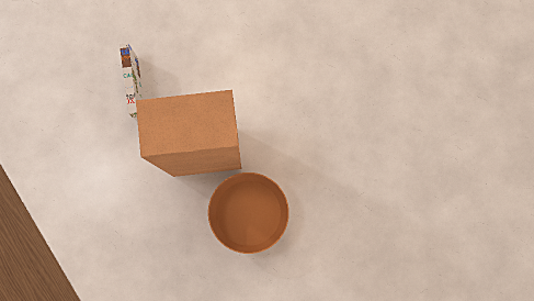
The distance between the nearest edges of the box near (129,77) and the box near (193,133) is 1.8 inches.
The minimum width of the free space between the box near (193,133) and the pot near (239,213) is 0.4 inches.
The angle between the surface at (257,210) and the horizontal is 0 deg.
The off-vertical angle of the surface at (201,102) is 90 deg.
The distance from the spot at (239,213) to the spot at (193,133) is 10.1 inches.
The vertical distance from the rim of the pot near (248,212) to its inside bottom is 1.9 inches.
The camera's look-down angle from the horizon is 82 deg.
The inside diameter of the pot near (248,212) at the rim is 4.5 inches.
